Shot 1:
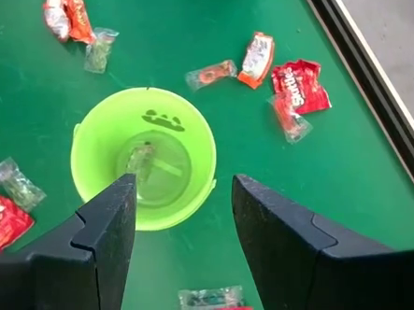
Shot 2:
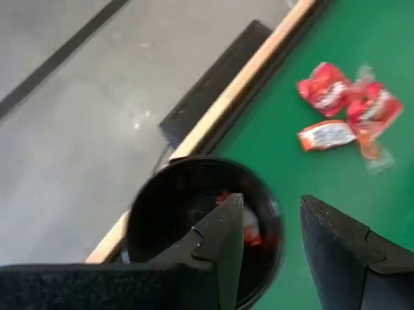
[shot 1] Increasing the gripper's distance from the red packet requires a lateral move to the left.
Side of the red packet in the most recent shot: right.
